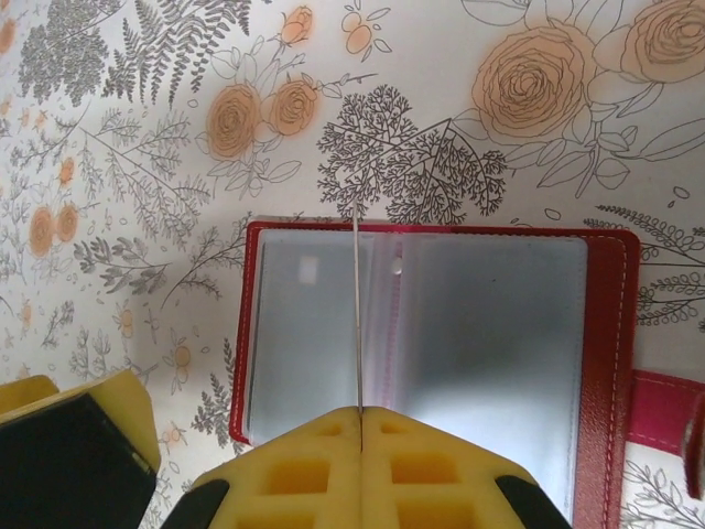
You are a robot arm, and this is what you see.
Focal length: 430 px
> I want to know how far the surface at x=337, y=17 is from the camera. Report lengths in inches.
7.6 inches or so.
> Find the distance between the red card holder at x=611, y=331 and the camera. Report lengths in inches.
I'd say 5.1 inches.
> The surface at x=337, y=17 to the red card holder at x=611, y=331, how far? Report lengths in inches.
Just about 6.7 inches.
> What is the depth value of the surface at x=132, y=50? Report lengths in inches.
I'd estimate 10.9 inches.
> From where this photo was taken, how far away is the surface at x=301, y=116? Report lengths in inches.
I'd estimate 7.9 inches.
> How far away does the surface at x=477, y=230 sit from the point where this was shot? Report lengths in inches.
Somewhere near 6.1 inches.
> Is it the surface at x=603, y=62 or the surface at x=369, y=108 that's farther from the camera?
That's the surface at x=369, y=108.
